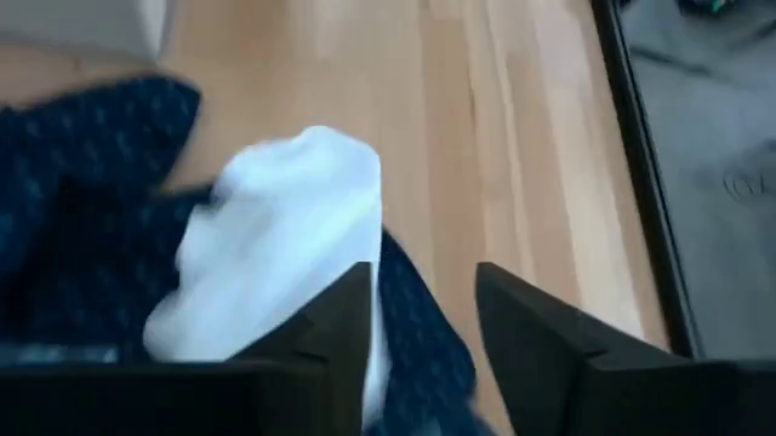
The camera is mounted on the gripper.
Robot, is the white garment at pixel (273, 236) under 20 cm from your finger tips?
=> yes
